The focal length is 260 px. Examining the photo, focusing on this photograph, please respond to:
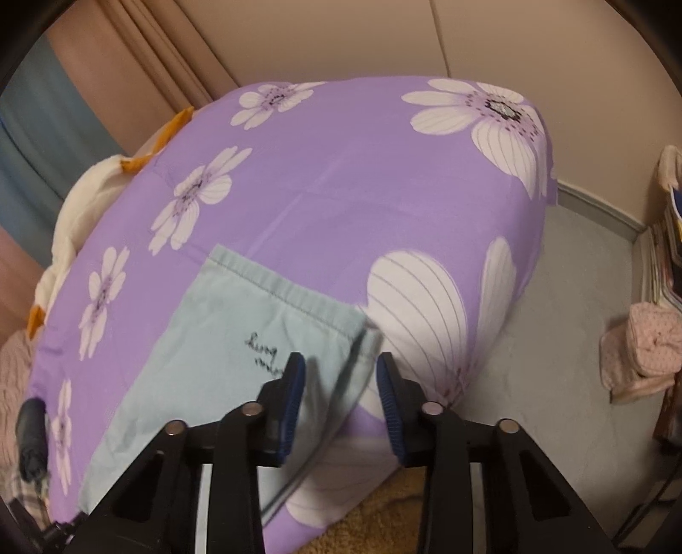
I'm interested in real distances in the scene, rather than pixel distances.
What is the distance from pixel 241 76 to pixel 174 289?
1.518 metres

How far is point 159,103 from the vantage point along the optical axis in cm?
85.9

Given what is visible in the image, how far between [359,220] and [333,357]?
0.328 ft

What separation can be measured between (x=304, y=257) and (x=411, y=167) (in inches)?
4.53

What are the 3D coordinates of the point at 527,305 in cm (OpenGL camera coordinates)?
(47.3, -3.3, -54.2)

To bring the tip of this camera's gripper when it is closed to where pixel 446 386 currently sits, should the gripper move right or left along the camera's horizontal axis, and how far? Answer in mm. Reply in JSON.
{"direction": "right", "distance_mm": 59}

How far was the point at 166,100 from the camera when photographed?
87.4cm

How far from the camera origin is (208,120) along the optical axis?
515mm

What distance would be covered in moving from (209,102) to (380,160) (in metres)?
1.489

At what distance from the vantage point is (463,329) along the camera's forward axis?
0.137 metres

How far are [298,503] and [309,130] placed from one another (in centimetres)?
39.3

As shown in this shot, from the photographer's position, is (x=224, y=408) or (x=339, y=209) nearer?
(x=224, y=408)

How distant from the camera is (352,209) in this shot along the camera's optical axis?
19.1cm

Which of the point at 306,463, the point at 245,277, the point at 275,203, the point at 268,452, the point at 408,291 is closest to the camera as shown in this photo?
the point at 268,452

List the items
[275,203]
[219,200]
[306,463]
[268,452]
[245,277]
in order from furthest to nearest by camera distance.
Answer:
[219,200] > [275,203] > [245,277] > [306,463] > [268,452]

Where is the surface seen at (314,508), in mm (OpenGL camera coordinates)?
(-14, -118, -108)

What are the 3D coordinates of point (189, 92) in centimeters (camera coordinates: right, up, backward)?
(-82.0, 108.8, -93.7)

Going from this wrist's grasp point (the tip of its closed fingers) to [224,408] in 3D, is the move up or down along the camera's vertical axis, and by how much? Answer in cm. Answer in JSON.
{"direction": "down", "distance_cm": 2.9}

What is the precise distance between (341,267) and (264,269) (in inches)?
2.04

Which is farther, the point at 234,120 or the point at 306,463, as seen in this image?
the point at 234,120

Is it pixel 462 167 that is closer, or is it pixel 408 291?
pixel 408 291

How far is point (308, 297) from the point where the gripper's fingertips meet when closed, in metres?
0.046

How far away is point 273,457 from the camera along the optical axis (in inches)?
2.44

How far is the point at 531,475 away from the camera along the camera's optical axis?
1.80 inches

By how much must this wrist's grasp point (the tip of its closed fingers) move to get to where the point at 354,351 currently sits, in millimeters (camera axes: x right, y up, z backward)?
(6, 6, -6)

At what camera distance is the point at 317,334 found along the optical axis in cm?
14.2

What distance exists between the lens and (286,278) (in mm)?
179
